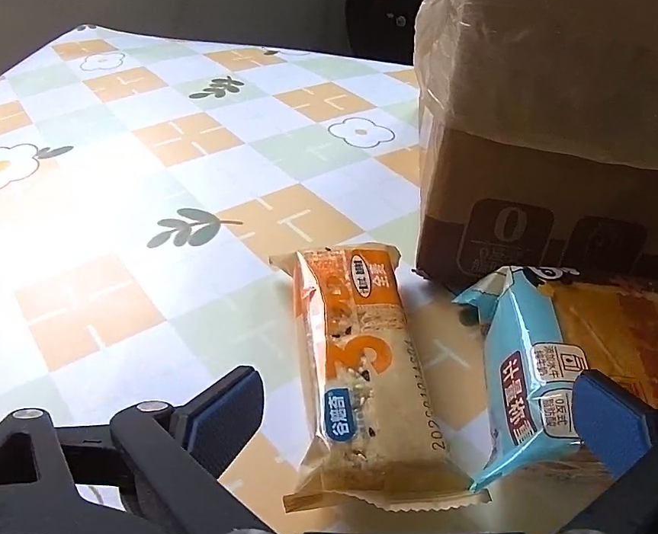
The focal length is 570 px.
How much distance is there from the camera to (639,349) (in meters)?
0.168

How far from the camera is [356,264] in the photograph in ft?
0.690

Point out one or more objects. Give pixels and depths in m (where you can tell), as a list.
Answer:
- orange snack bar (360, 375): 0.173 m
- blue-and-orange cake pack (568, 367)
- taped cardboard box (648, 47): 0.154 m
- table (69, 215): 0.264 m

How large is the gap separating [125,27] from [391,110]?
812 millimetres

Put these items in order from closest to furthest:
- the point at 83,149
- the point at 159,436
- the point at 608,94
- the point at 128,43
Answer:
1. the point at 159,436
2. the point at 608,94
3. the point at 83,149
4. the point at 128,43

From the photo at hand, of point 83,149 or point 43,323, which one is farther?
point 83,149

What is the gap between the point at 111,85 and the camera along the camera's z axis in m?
0.380

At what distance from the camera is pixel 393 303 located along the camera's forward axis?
7.77 inches

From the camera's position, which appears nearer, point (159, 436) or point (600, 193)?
point (159, 436)

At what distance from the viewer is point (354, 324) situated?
0.618 feet

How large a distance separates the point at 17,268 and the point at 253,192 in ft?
0.417

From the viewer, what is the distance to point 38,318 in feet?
0.697

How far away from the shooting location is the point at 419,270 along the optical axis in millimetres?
240

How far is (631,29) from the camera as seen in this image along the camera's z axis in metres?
0.152

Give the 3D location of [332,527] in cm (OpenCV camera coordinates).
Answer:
(-0.2, 7.9, 16.0)

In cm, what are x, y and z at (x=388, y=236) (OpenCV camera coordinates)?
(2.8, -1.5, 26.8)

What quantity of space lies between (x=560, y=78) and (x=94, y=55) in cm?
39.4

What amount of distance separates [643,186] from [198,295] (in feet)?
0.604
